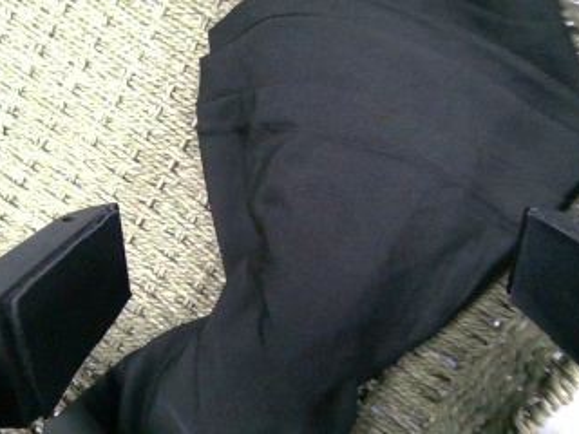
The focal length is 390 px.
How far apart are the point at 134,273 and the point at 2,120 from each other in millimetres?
116

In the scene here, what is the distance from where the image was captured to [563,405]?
125mm

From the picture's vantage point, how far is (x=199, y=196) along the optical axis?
212mm

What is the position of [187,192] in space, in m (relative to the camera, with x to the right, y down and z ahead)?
(-0.055, -0.013, 0.213)

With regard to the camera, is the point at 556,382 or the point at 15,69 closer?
the point at 556,382

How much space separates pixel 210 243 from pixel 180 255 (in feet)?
0.062

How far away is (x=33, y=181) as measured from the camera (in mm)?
223

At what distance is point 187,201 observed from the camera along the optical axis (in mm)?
213

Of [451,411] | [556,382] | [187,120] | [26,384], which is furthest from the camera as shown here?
[187,120]

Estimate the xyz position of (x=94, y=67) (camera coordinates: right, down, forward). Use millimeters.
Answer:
(-106, -81, 213)

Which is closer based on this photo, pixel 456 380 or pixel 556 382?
pixel 556 382

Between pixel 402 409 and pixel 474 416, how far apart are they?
0.045 m

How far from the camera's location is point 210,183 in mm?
200

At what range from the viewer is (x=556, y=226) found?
7.9cm

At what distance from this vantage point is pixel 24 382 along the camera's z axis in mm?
61

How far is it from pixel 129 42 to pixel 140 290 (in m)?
0.135

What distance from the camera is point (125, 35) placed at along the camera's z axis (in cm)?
21.0

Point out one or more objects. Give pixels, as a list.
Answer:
- black garment (360, 208)
